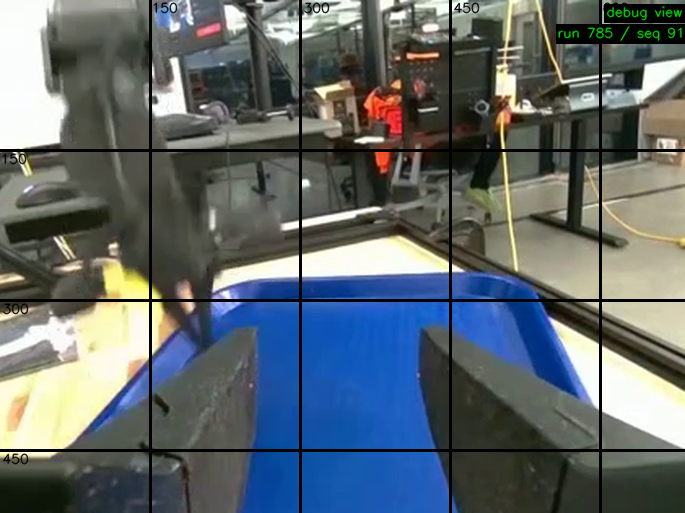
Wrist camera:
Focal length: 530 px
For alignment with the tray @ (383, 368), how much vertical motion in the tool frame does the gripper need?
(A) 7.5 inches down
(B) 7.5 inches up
(A)
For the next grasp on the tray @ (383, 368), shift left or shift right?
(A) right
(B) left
(A)
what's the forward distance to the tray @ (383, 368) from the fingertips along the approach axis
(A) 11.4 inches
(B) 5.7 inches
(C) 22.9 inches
(A)
